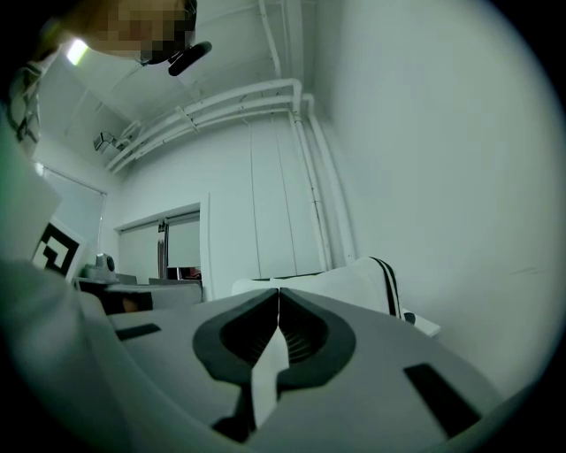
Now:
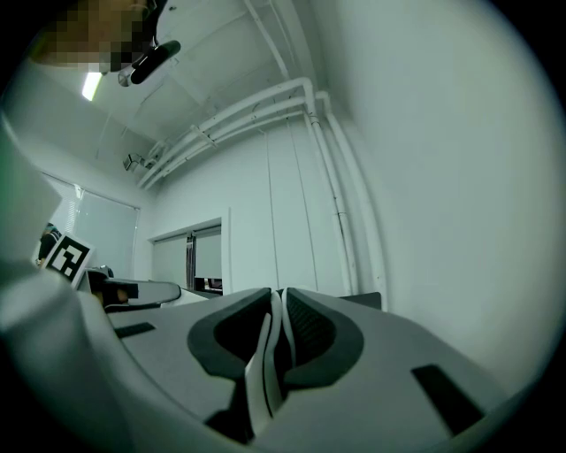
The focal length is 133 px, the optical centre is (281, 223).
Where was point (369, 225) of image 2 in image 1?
[340, 212]
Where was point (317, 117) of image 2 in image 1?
[301, 116]
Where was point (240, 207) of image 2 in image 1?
[220, 193]
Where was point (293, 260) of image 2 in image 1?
[273, 243]
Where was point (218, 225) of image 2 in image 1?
[196, 211]
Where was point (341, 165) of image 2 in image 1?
[319, 161]
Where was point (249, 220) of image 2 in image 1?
[230, 206]
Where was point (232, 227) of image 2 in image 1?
[211, 214]
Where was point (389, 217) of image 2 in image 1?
[357, 207]
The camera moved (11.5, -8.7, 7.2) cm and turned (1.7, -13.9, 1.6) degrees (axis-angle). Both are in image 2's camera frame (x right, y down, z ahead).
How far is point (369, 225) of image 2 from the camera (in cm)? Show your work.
Same point in image 1: (340, 212)
Lens distortion: too large to triangulate
Depth ≈ 79.8 cm
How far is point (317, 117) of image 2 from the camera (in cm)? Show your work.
Same point in image 1: (301, 116)
Lens distortion: too large to triangulate
Depth ≈ 120.8 cm
